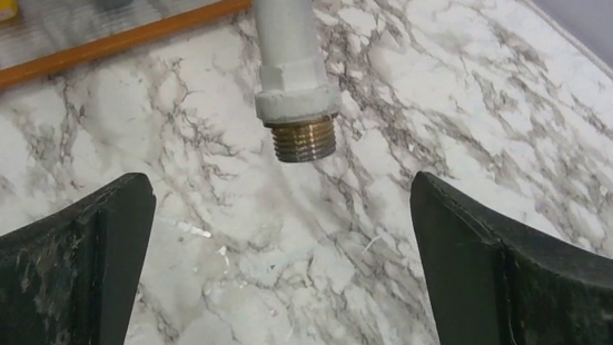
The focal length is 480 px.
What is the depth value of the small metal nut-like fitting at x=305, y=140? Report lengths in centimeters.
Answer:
The small metal nut-like fitting at x=305, y=140 sits about 14 centimeters away.
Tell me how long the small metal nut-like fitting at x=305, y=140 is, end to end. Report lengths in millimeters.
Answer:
It comes to about 18 millimeters.
